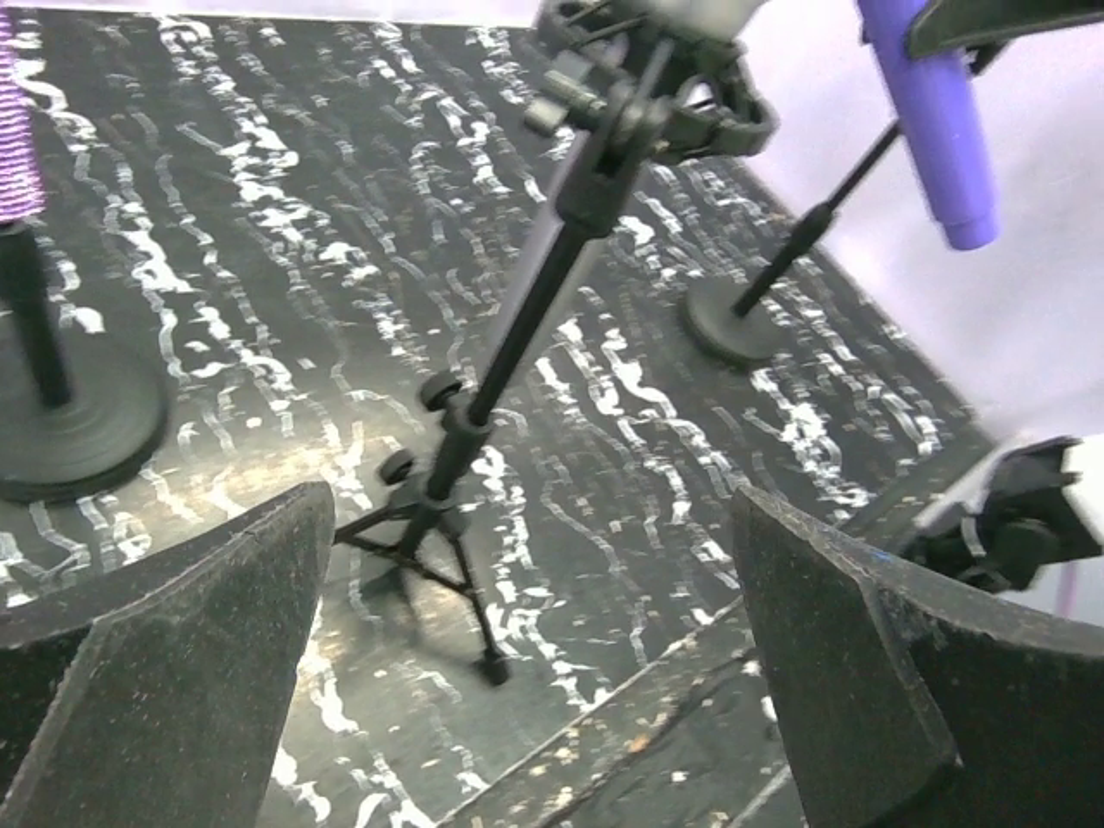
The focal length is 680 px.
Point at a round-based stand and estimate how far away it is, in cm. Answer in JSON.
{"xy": [742, 340], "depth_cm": 63.6}
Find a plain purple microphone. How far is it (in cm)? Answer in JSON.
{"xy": [928, 87], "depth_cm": 31.1}
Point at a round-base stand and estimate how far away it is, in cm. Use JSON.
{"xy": [78, 449], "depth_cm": 36.6}
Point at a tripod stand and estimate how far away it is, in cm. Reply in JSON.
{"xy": [630, 121], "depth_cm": 17.7}
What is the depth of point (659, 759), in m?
0.409
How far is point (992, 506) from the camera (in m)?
0.489
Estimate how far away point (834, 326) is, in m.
0.737
